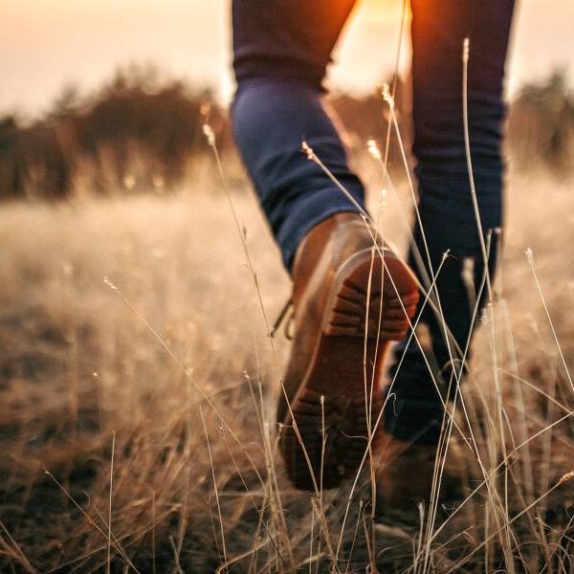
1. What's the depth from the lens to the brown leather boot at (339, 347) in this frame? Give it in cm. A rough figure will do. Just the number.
103
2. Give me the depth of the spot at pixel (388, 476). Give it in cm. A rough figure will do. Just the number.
120
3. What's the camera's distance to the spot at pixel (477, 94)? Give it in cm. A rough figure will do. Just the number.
111
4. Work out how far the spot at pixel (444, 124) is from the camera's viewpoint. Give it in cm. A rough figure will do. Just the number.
112
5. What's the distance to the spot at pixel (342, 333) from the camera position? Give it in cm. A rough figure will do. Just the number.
102
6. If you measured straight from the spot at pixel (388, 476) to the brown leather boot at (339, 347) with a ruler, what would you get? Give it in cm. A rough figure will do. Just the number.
24
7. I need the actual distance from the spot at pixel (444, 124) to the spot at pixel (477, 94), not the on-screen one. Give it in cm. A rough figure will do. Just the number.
5
